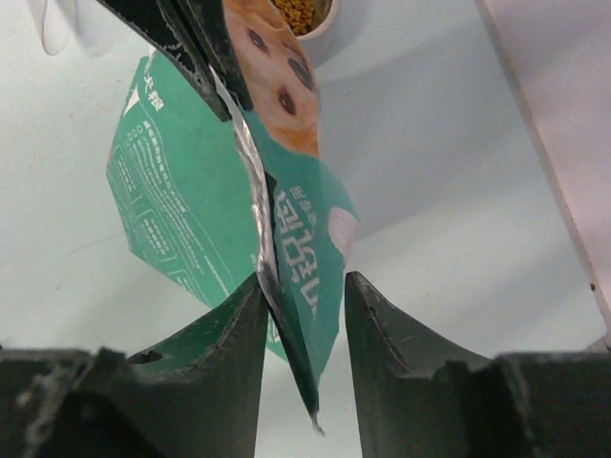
### what's the real distance the surface at (263, 173) to the surface at (376, 140)
A) 41.9 centimeters
B) 23.9 centimeters
A) 41.9 centimeters

### How far does the camera sit from the surface at (215, 164)?
A) 17.7 centimeters
B) 9.0 centimeters
A) 17.7 centimeters

### What is the distance between the camera and the surface at (256, 36)?
A) 20.3 centimeters
B) 11.7 centimeters
A) 20.3 centimeters

